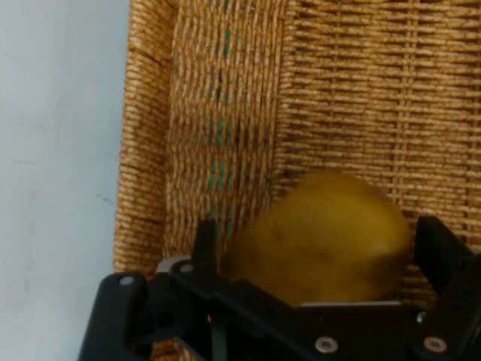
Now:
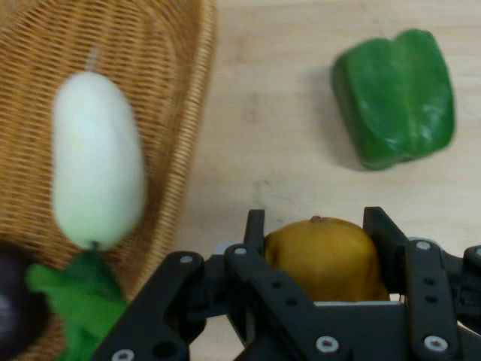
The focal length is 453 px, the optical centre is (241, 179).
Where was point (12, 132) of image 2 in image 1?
[382, 119]
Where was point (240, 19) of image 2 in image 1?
out of view
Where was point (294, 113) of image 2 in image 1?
out of view
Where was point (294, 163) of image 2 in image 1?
out of view
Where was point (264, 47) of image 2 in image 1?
out of view
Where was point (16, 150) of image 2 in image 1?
[397, 149]
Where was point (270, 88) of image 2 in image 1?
out of view
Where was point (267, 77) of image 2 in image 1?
out of view
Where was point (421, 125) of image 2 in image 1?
out of view
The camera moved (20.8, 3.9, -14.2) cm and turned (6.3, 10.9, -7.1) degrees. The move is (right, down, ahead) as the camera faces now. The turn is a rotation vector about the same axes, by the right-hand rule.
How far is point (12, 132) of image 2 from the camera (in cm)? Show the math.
Same point in image 1: (382, 119)
Lens distortion: small
Without the rotation = (382, 119) rotated by (-6.3, -10.9, 7.1) degrees = (294, 182)
Parallax in x = 294 − 12 = 282 px
Pixels from centre = 294 − 241 = 53 px
Depth = (focal length × move right − pixels from centre × move ahead) / parallax = (453 × 20.8 − 53 × (-14.2)) / 282 = (9422.4 − (-752.6)) / 282 = 10175 / 282 = 36.1 cm
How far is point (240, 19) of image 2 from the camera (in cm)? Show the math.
Same point in image 1: out of view, so can't triangulate
Depth by eye ≈ 35.9 cm
